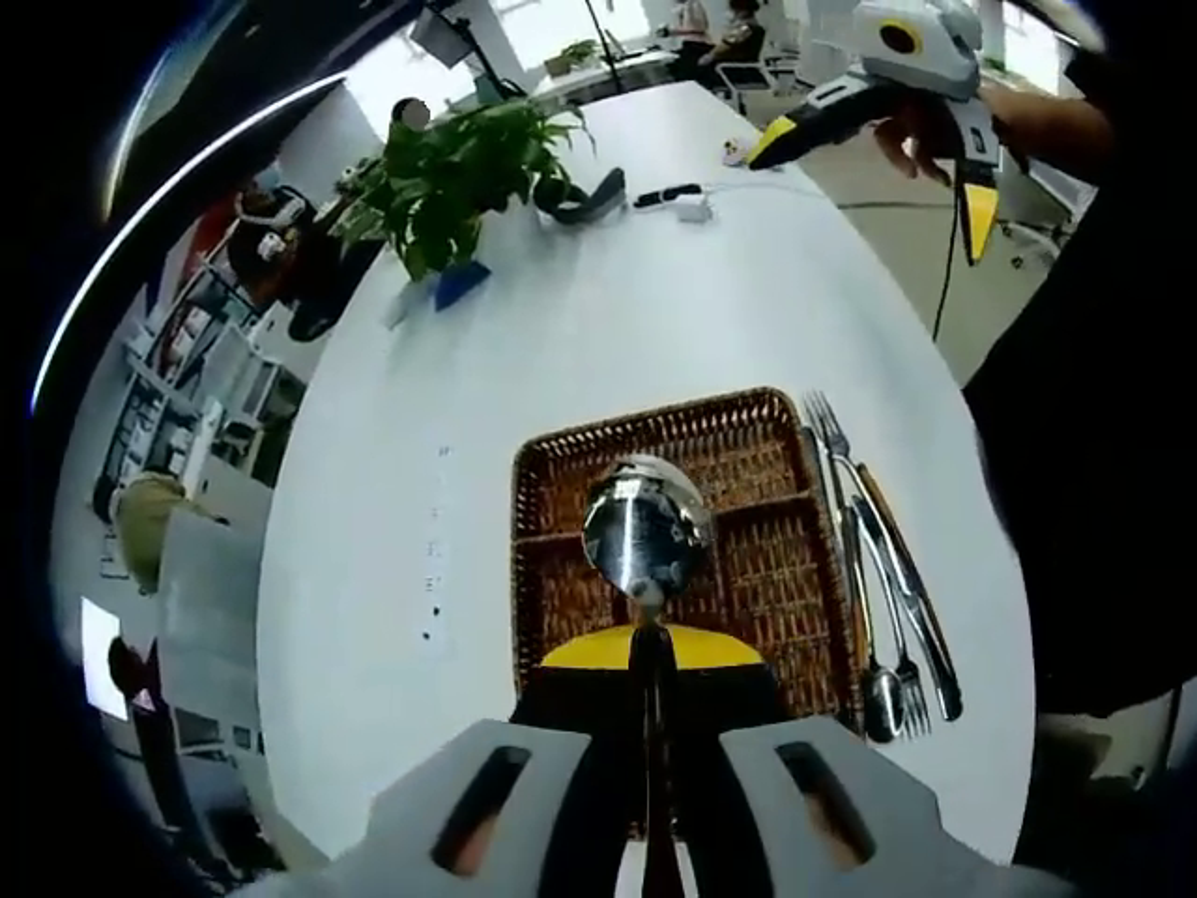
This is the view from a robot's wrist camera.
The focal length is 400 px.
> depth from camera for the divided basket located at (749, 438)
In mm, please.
348 mm.
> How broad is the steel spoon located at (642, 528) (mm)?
46 mm.
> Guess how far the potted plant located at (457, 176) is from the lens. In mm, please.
386 mm.
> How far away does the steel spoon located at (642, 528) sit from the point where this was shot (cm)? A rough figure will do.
13 cm.
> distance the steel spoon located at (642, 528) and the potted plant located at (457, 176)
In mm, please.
534 mm.
